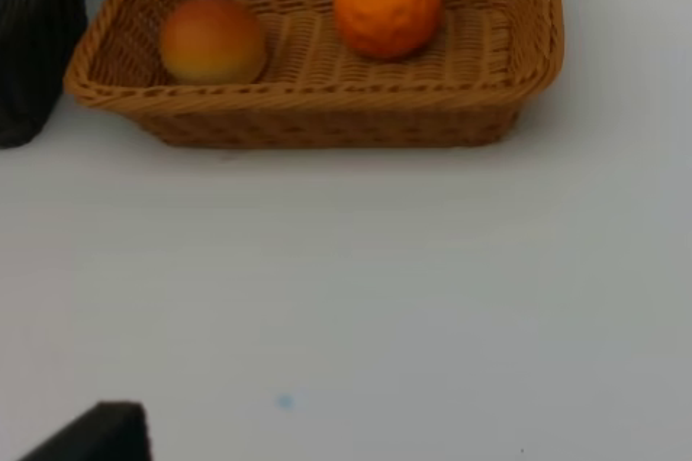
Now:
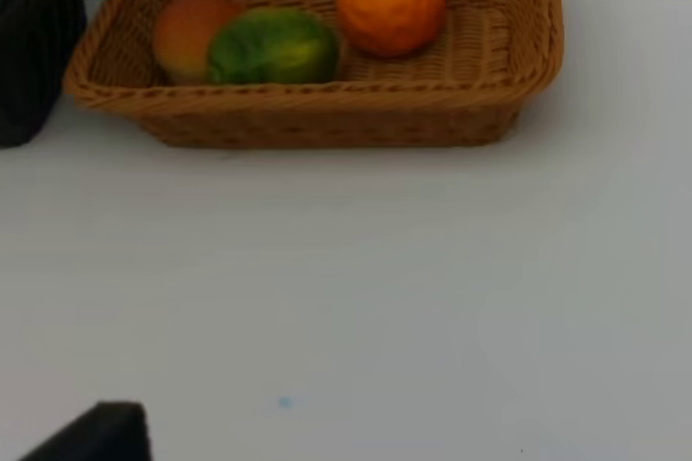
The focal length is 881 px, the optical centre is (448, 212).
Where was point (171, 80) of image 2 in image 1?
[173, 80]
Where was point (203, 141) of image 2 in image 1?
[204, 141]
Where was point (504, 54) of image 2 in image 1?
[504, 54]
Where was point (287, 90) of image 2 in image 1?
[288, 90]
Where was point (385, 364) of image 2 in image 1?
[385, 364]
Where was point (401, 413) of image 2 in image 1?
[401, 413]
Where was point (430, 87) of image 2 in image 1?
[430, 87]
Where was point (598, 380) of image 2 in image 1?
[598, 380]
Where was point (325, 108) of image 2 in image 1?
[326, 107]
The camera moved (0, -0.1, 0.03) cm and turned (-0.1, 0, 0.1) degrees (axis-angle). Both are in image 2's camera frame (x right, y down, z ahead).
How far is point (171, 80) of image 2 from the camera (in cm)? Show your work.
In image 1: (173, 80)
Lens distortion: small
Corrected for the turn = (173, 80) rotated by (0.1, 0, -0.1) degrees = (173, 79)
Shift in x = 173 - 171 = 2 px, too small to triangulate
Depth ~ 58.5 cm
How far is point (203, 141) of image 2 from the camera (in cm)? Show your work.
In image 1: (204, 141)
Lens distortion: small
Corrected for the turn = (204, 141) rotated by (0.1, 0, -0.1) degrees = (204, 140)
Shift in x = 204 - 203 = 1 px, too small to triangulate
Depth ~ 55.1 cm
